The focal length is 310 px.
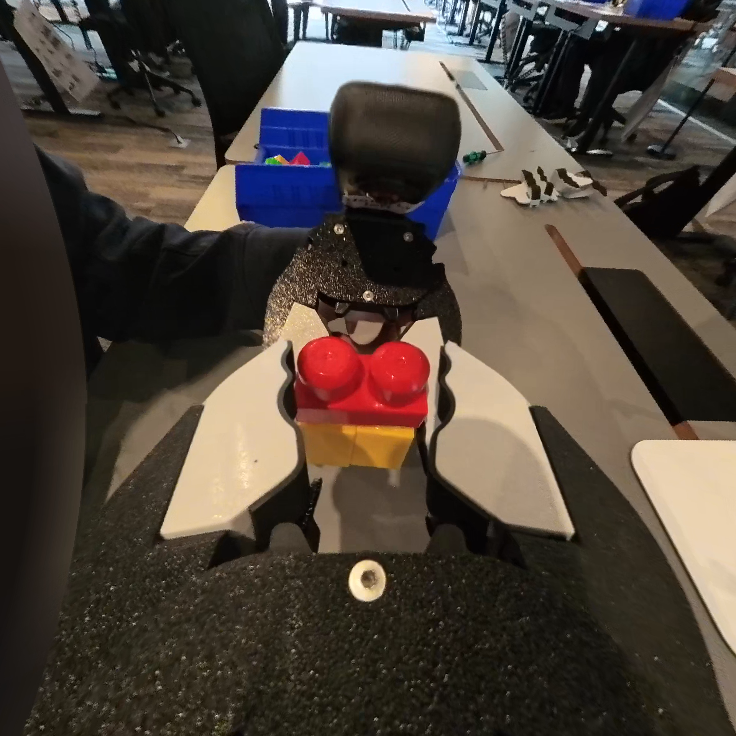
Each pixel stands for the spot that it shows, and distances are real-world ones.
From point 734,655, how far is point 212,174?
103.95 inches

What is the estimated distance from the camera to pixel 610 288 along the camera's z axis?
0.439m

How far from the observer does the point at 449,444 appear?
0.077m

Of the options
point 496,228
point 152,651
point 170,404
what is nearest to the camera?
point 152,651

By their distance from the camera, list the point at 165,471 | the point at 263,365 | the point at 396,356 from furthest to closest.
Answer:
1. the point at 396,356
2. the point at 263,365
3. the point at 165,471

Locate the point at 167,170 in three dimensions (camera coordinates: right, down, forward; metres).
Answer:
(-1.305, -1.285, 2.012)

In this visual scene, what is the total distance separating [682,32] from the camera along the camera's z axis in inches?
82.83

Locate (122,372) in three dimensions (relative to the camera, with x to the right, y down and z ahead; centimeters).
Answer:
(-24.2, 0.4, 30.5)

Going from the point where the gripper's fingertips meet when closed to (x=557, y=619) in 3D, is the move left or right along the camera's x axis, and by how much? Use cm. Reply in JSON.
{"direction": "right", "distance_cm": 2.8}

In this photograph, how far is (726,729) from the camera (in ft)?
0.126

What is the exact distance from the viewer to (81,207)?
24.7 cm

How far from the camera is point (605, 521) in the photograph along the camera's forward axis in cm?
6.1

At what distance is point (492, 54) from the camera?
14.011 ft

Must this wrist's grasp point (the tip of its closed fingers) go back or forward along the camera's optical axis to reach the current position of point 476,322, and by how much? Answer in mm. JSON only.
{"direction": "forward", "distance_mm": 239}

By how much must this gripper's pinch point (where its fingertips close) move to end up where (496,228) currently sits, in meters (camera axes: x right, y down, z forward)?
(0.216, -0.223, 0.374)

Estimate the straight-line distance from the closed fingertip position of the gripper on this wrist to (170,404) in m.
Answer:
0.240

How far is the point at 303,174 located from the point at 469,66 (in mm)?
1364

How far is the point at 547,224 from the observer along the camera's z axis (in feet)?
1.758

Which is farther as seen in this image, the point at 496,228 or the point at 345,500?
the point at 496,228

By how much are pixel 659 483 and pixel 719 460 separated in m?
0.074

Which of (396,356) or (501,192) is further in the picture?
(501,192)

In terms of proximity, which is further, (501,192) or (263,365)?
(501,192)

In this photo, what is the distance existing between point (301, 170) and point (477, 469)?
416mm

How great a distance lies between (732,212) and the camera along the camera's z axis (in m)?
2.225

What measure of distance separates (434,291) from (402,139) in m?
0.093

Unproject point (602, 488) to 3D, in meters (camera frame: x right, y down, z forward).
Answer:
(0.051, 0.026, 0.067)

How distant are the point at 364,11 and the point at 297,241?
272.6 cm
